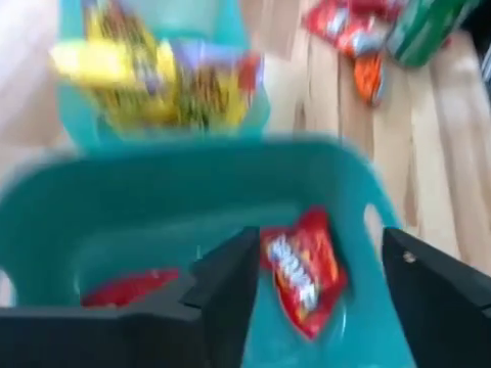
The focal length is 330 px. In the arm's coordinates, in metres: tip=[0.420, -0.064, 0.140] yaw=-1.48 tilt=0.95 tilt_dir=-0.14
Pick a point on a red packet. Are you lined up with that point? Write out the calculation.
Red packet: at (298, 256)
Going straight down, the gripper lands at: (246, 322)
Error right in the picture: about 0.029 m
Error up in the picture: about 0.043 m
Picture right, in the arm's axes = (cos(yaw), sin(yaw)) = (cos(-1.48), sin(-1.48)) = (0.091, -0.996)
Picture up, in the arm's axes = (-sin(yaw), cos(yaw)) = (0.996, 0.091)
Move = error right * picture right + error up * picture up = 0.029 * (0.091, -0.996) + 0.043 * (0.996, 0.091) = (0.045, -0.025) m
New position = tip + move = (0.420, -0.064) + (0.045, -0.025) = (0.465, -0.089) m
Distance to move = sqrt(0.045^2 + (-0.025)^2) = 0.051 m
Lined up (within 0.02 m)? 0.051 >= 0.02, so no
